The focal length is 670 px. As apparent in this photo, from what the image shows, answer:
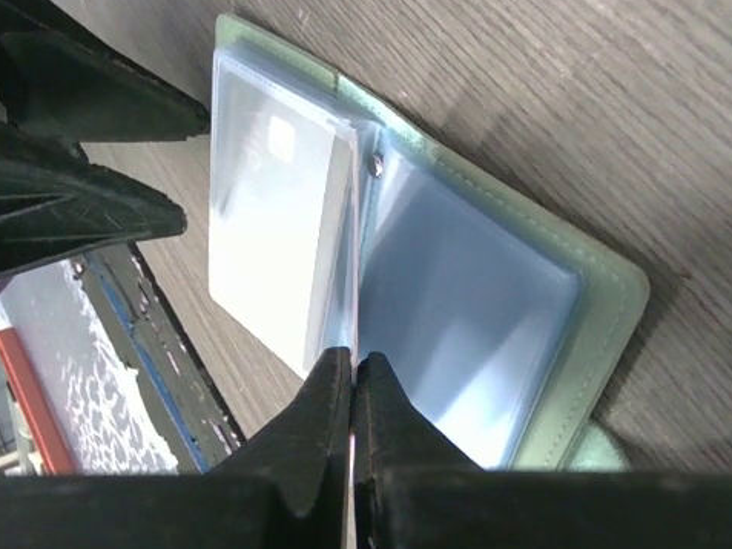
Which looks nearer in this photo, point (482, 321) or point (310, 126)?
point (482, 321)

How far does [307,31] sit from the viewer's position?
18.8 cm

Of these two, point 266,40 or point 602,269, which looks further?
point 266,40

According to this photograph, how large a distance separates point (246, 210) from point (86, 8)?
177 mm

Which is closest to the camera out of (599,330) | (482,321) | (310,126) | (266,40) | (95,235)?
(599,330)

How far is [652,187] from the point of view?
0.121 metres

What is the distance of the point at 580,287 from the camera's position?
0.134 metres

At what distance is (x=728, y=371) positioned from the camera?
119 mm

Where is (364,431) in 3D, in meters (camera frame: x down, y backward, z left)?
(0.023, -0.096, 0.000)

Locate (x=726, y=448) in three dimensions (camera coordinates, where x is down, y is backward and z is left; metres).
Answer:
(0.033, -0.124, -0.068)

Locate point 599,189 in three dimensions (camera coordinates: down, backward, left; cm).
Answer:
(-1.7, -13.0, -4.6)

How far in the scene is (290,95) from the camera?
0.595 ft

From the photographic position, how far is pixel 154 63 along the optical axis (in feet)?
0.905

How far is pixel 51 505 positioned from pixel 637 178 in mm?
116

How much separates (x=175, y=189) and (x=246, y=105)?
0.108m

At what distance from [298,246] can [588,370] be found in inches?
3.70

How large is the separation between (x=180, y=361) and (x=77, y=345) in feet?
0.726

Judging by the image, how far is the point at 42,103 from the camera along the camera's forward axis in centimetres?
23.9

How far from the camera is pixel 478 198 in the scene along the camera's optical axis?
5.89 inches

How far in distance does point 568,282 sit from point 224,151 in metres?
0.126

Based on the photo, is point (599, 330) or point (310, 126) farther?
point (310, 126)

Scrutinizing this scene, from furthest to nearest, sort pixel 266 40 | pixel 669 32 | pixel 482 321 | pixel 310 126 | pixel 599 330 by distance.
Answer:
pixel 266 40 > pixel 310 126 > pixel 482 321 > pixel 599 330 > pixel 669 32

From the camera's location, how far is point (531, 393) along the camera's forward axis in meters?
0.148
